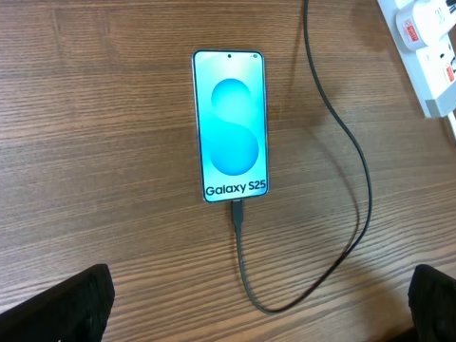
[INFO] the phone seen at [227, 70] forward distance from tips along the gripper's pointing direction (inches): 9.2
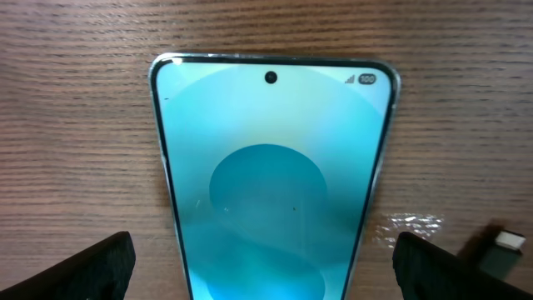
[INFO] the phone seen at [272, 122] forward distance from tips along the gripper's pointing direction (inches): 0.3
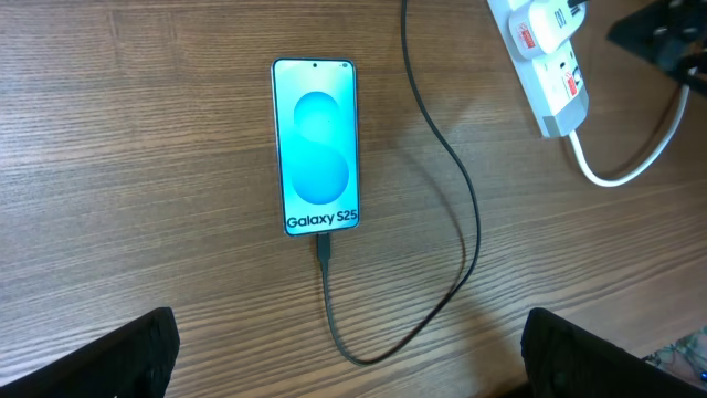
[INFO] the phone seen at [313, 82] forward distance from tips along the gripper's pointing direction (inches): 9.2
